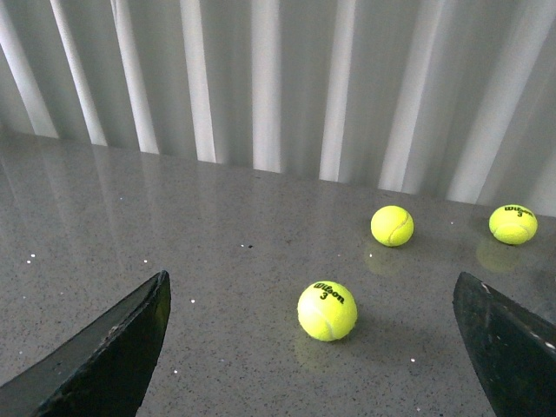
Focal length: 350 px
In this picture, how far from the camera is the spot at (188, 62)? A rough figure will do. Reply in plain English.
From the lens, the spot at (188, 62) is about 70 cm away.
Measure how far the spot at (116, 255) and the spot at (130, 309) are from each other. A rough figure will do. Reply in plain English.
From the spot at (116, 255) to the spot at (130, 309) it is 48 cm.
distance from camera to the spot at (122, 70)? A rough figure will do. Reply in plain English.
From the lens, the spot at (122, 70) is about 75 cm away.
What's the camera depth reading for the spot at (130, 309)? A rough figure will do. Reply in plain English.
Along the camera's viewing axis, the spot at (130, 309) is 8 cm out.
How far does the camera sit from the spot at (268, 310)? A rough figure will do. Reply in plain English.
The camera sees the spot at (268, 310) at a depth of 44 cm.
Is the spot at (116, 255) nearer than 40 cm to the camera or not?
no
